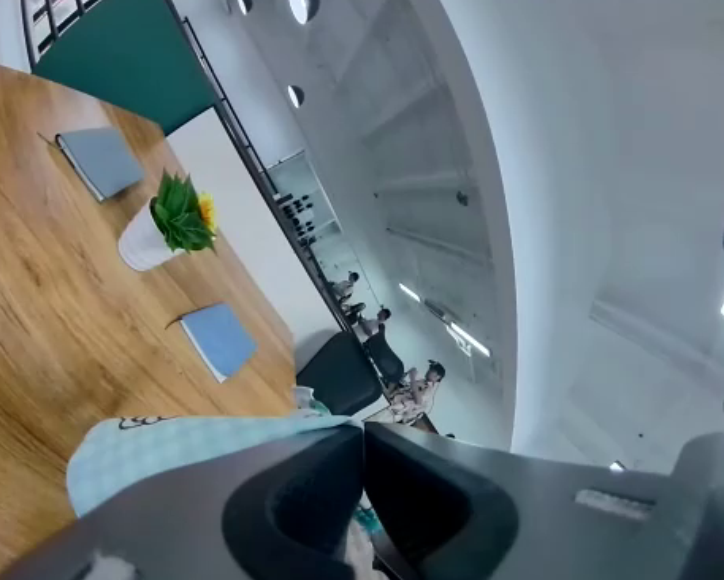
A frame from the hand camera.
Less than 300 centimeters between the lens and the point at (342, 189)? Return a boolean.

false

Along the viewing direction, how far away is the point at (217, 404)?

Roughly 35.9 centimeters from the viewpoint.

Could you estimate how far the point at (300, 273) is from the camera?

98.1 centimeters or so.

Is it the case that the point at (163, 289) is closer to the camera than the point at (157, 331)? Return a boolean.

false

Is the point at (529, 368) more remote from the camera than the point at (182, 327)? Return a boolean.

true

Measure how far the point at (157, 331) and the point at (342, 189) are from each other.

Around 566.5 centimeters.

Tell me how far it is between the point at (182, 327) and the point at (300, 273).

My estimate is 61.9 centimeters.

The point at (529, 368) to the point at (217, 404), how far?

Just about 266.9 centimeters.

